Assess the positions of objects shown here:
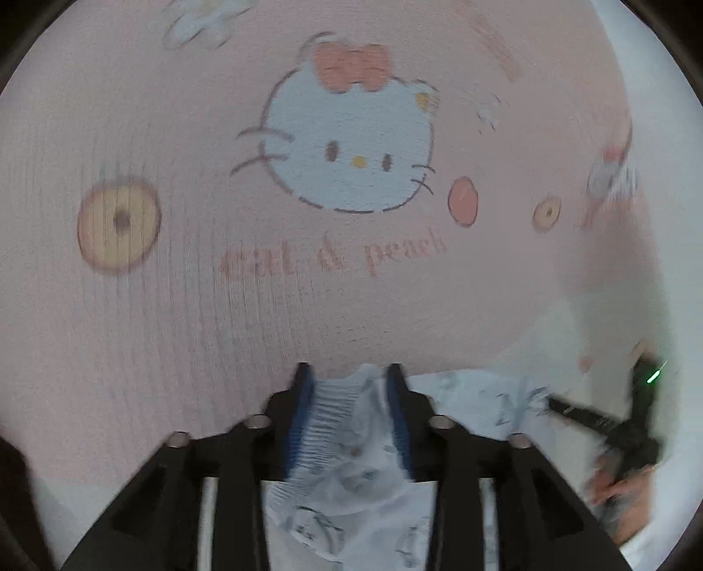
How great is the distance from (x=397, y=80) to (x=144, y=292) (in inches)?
9.55

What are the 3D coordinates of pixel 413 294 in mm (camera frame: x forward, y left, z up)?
(212, -50, 0)

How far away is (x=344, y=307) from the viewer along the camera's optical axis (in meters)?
0.18

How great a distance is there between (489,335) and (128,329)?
0.30 meters

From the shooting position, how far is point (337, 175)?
0.18m

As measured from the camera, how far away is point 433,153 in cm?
21.2

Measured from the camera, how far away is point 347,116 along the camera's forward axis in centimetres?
16.7

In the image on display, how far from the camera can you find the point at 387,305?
0.648 ft

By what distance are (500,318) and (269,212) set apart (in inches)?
9.81

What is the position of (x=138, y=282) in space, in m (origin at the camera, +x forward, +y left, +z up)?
(0.126, 0.128, 0.007)

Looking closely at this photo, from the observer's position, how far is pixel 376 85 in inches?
6.48

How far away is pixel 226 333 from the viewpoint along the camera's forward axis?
14.1 centimetres

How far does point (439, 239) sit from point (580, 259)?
1.164ft

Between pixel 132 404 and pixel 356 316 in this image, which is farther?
pixel 356 316

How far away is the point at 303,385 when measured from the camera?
95 mm

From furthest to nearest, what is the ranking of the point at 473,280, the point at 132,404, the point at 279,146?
the point at 473,280, the point at 279,146, the point at 132,404

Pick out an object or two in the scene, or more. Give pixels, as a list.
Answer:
- light-blue garment (474,395)
